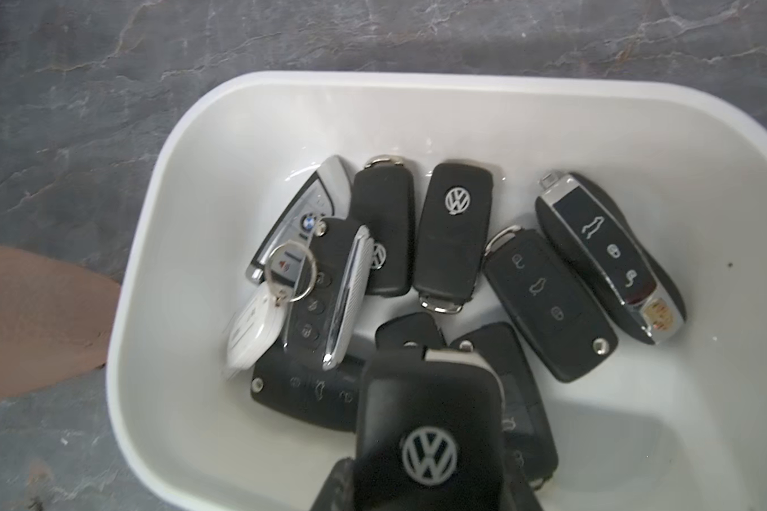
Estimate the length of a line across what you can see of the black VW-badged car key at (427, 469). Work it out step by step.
Physical size ≈ 3.2 cm
Edge pixels: (354, 469), (502, 469)
Apparent size = 502 - 354 = 148 px
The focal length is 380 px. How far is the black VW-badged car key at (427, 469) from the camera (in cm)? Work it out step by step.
Distance from the camera = focal length * physical size / apparent size = 380 * 3.2 / 148 = 8.2 cm
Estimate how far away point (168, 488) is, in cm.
14.4
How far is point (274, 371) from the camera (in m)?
0.192
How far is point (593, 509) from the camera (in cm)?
16.6
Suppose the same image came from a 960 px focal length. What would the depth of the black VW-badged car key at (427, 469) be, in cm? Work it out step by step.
Distance from the camera = focal length * physical size / apparent size = 960 * 3.2 / 148 = 20.8 cm
